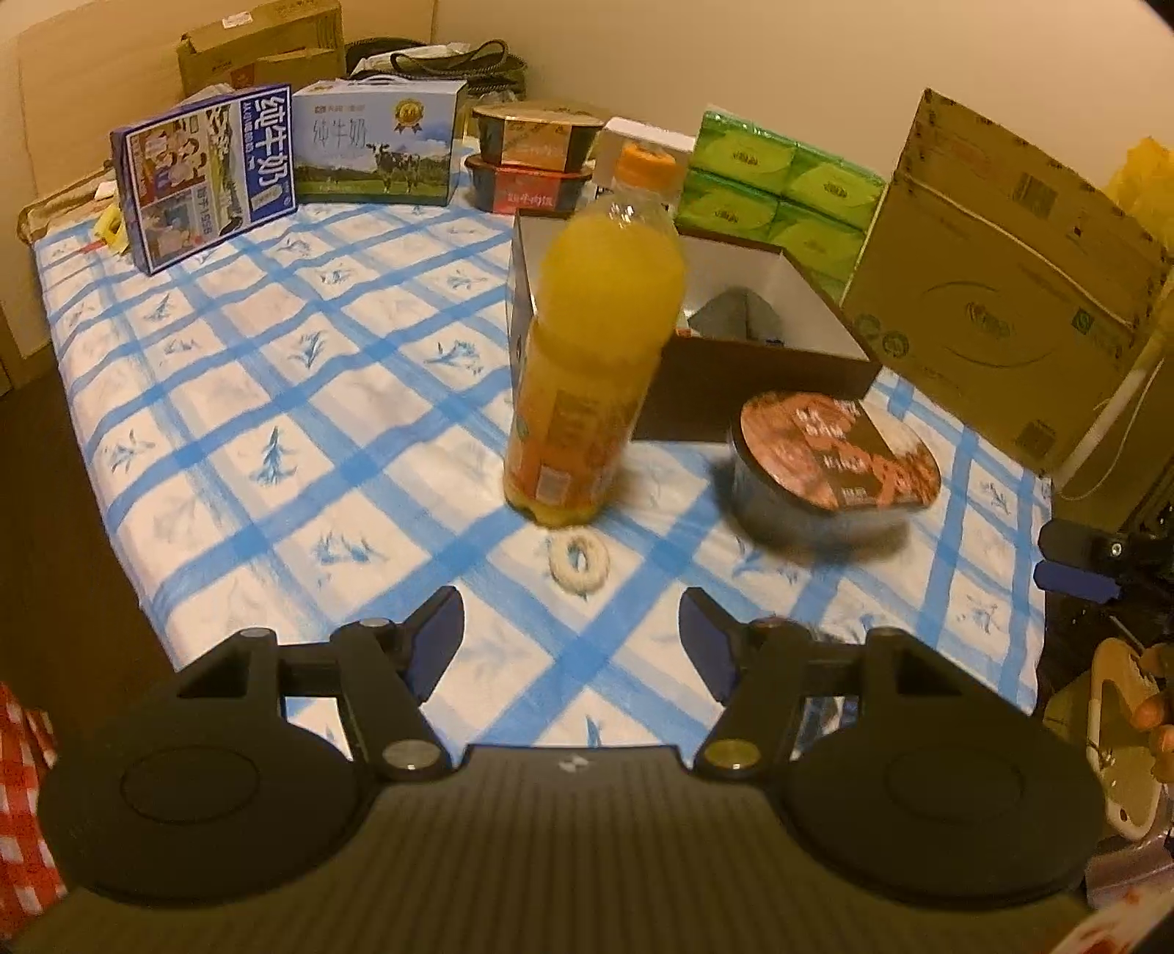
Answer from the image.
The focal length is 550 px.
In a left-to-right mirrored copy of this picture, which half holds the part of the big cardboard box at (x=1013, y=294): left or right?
left
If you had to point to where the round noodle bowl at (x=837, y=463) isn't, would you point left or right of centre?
left
